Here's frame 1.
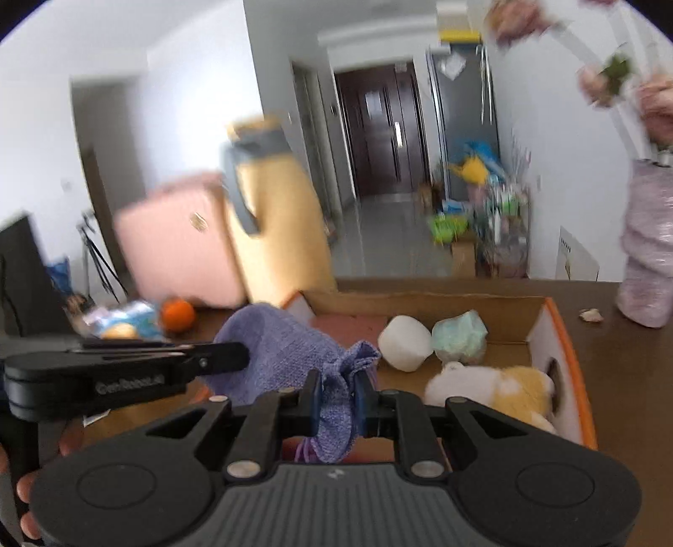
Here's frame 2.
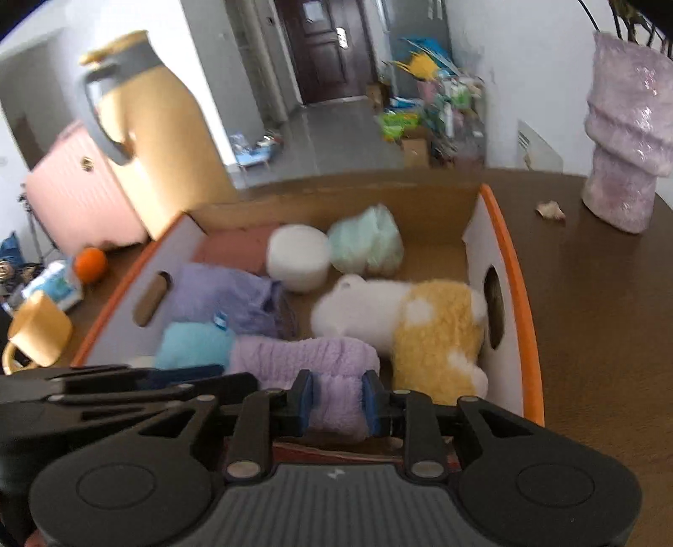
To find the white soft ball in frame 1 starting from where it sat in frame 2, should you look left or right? right
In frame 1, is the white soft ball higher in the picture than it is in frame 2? no
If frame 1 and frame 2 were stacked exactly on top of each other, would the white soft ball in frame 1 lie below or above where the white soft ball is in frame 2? below
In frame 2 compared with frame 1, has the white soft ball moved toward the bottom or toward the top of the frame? toward the top
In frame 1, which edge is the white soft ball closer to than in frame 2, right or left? right
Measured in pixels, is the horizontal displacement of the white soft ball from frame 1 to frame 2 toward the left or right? left
